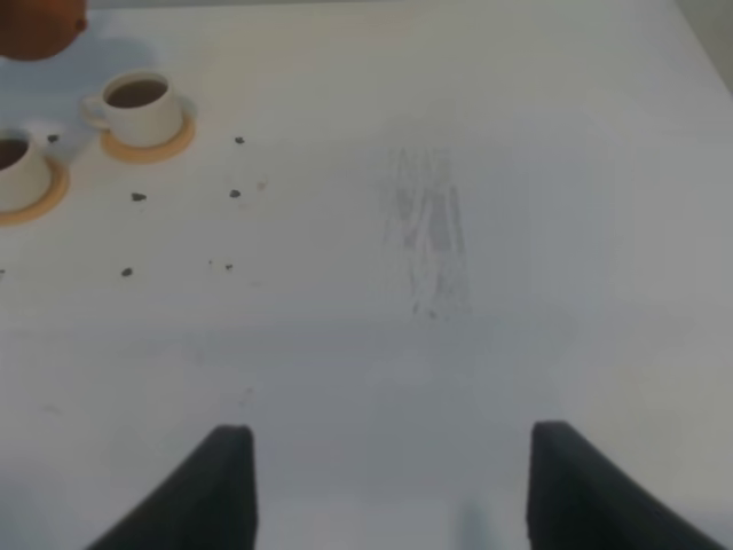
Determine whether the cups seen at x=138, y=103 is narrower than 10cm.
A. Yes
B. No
A.
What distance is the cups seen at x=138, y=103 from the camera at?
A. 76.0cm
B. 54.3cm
B.
